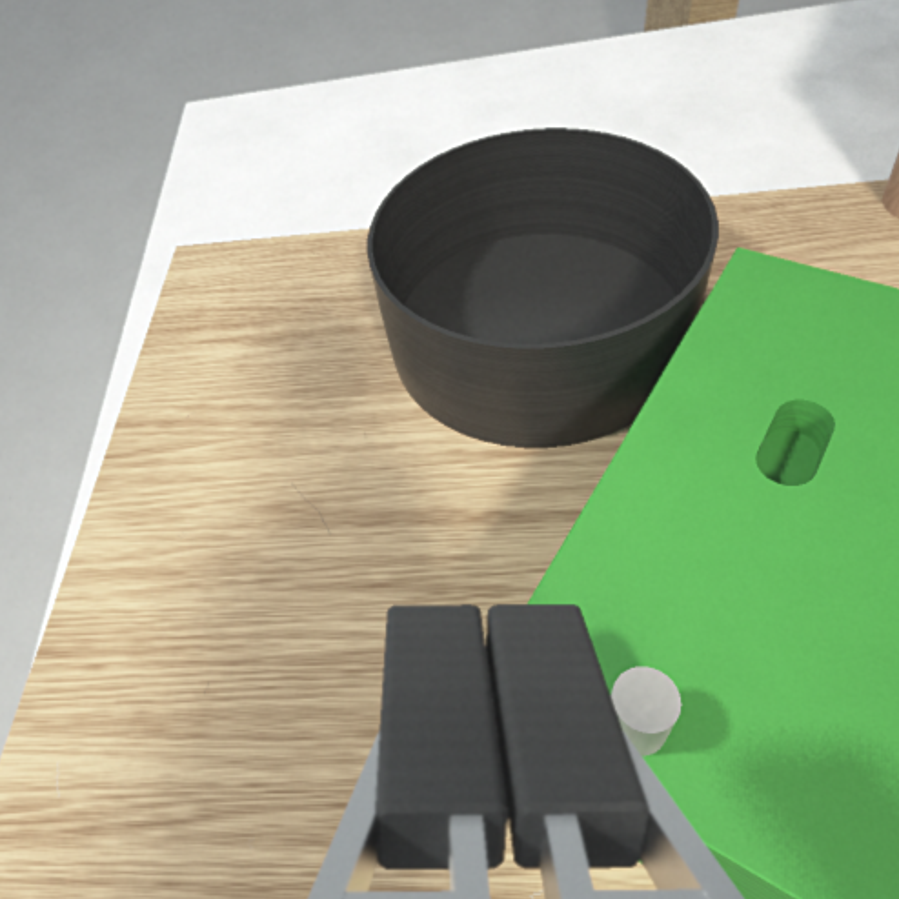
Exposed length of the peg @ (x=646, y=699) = 1.7 centimeters
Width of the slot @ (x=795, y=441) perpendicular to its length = 1.4 centimeters
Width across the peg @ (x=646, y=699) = 1.2 centimeters
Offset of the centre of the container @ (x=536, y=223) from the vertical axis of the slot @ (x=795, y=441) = 11.7 centimeters
